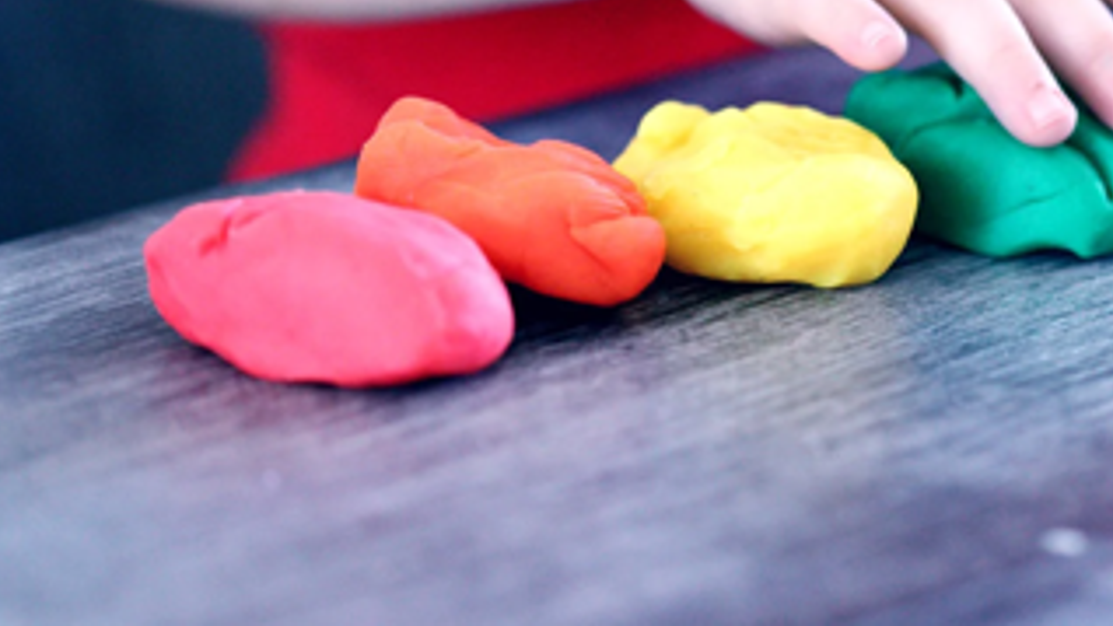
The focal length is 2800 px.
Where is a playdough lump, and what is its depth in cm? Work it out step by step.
Position in the image: (327, 288)
Opposite edges: (145, 264), (512, 316)
Span in the image = √((512 − 145)² + (316 − 264)²) = 371 px
True span ≈ 6.3 cm
Distance from the camera = focal length × true span ÷ span in the image = 2800 × 6.3 ÷ 371 = 47.5 cm
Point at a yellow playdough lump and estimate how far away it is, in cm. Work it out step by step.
Position in the image: (771, 194)
Opposite edges: (617, 162), (911, 225)
Span in the image = √((911 − 617)² + (225 − 162)²) = 301 px
True span ≈ 5.5 cm
Distance from the camera = focal length × true span ÷ span in the image = 2800 × 5.5 ÷ 301 = 51.2 cm
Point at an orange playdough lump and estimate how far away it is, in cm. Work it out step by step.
Position in the image: (519, 201)
Opposite edges: (372, 138), (656, 267)
Span in the image = √((656 − 372)² + (267 − 138)²) = 312 px
True span ≈ 5.6 cm
Distance from the camera = focal length × true span ÷ span in the image = 2800 × 5.6 ÷ 312 = 50.3 cm
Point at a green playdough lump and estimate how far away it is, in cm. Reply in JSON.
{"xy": [1016, 173], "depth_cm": 52.6}
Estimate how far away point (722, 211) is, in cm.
51.0
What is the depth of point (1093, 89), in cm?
53.6
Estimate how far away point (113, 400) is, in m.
0.471
